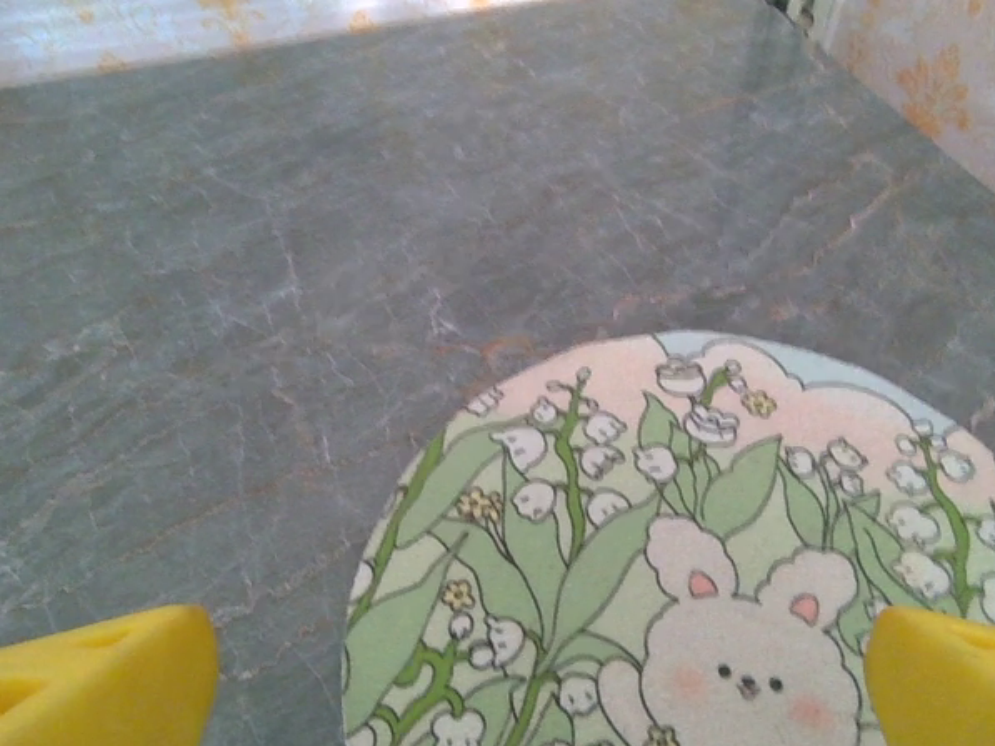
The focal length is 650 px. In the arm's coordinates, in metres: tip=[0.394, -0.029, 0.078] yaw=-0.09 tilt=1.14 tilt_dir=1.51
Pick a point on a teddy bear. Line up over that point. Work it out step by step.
Teddy bear: at (745, 678)
Where the gripper would land: (560, 734)
Error right in the image: about 0.042 m
Error up in the image: about 0.011 m
Image right, in the arm's axes = (cos(yaw), sin(yaw)) = (cos(-0.09), sin(-0.09)) = (0.996, -0.090)
Image up, in the arm's axes = (-sin(yaw), cos(yaw)) = (0.090, 0.996)
Move = error right * image right + error up * image up = 0.042 * (0.996, -0.090) + 0.011 * (0.090, 0.996) = (0.043, 0.007) m
Target = tip + move = (0.394, -0.029) + (0.043, 0.007) = (0.437, -0.022) m
Distance to move = sqrt(0.043^2 + 0.007^2) = 0.044 m
Lined up already (within 0.02 m)? 0.044 >= 0.02, so no
